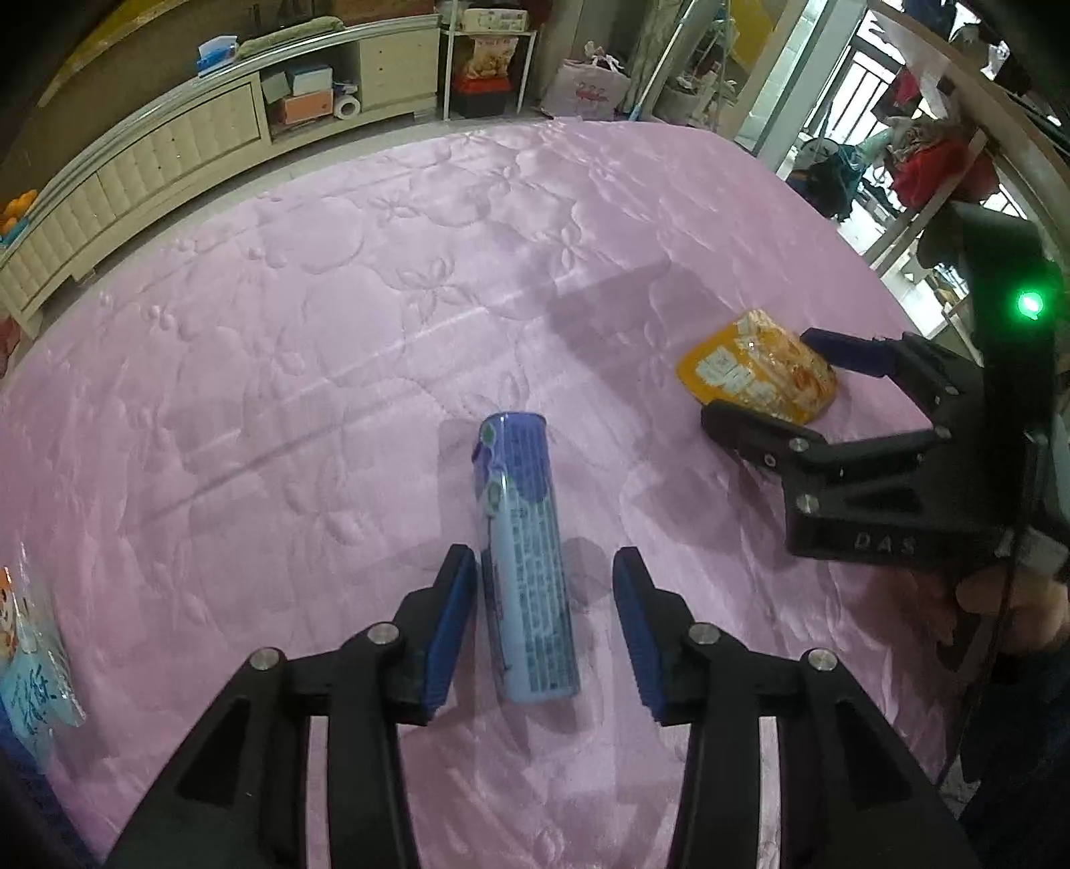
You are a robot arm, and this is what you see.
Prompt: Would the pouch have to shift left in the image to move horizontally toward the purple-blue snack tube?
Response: yes

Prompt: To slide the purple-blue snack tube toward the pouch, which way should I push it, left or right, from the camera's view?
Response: right

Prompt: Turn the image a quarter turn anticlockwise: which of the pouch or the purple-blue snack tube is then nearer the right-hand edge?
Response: the purple-blue snack tube

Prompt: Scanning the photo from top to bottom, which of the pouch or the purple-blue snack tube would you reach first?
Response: the pouch

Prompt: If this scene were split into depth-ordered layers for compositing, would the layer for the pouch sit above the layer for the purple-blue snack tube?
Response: no

